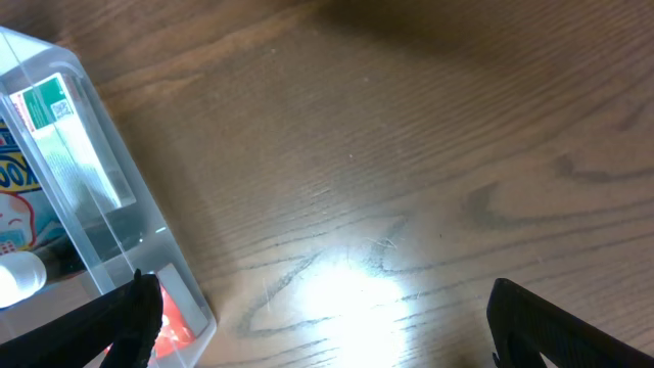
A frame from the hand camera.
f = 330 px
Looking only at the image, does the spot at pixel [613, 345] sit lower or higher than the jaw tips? lower
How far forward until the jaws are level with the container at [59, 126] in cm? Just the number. 19.0
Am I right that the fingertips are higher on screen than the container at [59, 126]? no
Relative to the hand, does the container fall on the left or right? left
